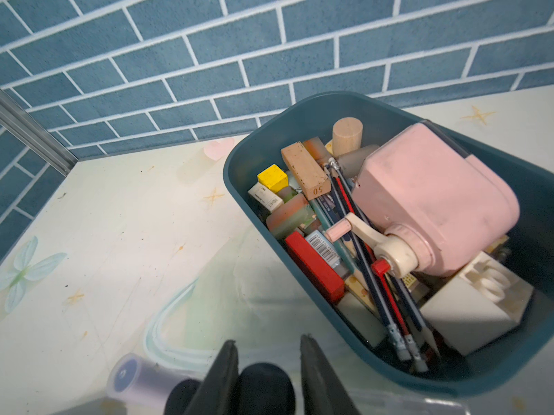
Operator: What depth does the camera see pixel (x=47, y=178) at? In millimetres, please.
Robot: Roughly 448 mm.
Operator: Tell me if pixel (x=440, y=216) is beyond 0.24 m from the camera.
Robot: no
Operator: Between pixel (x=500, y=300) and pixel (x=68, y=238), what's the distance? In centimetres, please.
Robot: 46.9 cm
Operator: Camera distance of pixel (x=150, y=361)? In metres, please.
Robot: I'd estimate 0.202 m.
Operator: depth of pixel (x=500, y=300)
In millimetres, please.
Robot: I'd estimate 137 mm.
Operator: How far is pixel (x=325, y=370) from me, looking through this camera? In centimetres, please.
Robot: Roughly 7.2 cm.
